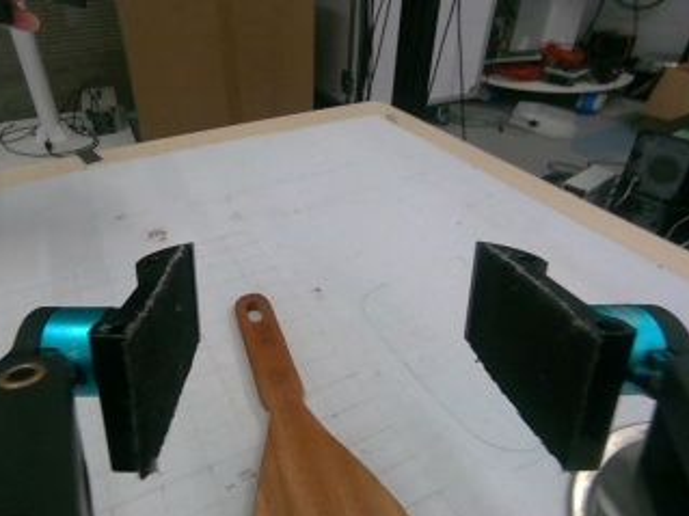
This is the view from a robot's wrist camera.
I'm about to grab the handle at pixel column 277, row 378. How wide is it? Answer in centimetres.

2.2 cm.

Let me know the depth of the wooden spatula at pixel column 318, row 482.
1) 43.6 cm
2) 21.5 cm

2

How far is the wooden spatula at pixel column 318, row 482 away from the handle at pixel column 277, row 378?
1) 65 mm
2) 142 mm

1

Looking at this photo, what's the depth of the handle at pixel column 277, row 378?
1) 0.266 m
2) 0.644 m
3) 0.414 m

1

